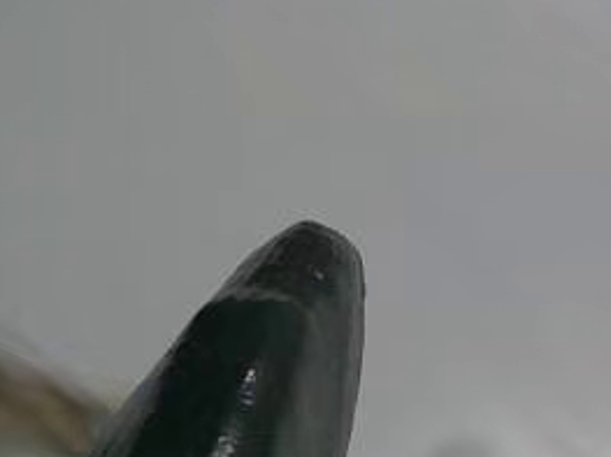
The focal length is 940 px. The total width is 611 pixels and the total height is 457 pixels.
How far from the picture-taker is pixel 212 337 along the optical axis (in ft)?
0.24

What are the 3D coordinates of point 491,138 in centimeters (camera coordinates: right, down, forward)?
(5.9, -2.9, 29.6)

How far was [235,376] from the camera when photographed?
0.07 m

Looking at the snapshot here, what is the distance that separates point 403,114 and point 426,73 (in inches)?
1.36

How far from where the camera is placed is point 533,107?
315 millimetres

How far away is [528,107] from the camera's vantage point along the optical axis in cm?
31.5

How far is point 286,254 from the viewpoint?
0.09m

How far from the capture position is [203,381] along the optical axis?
69 mm

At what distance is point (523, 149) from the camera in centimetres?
29.0

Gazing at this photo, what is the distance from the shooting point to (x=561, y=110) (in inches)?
12.42

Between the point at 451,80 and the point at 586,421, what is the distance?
0.16 meters

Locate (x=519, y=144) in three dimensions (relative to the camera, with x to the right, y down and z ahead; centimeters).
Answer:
(6.7, -2.7, 29.3)

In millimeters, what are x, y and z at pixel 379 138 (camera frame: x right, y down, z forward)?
(23, -28, 290)

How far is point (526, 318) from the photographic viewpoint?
22.1cm

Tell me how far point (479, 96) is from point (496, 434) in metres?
0.15
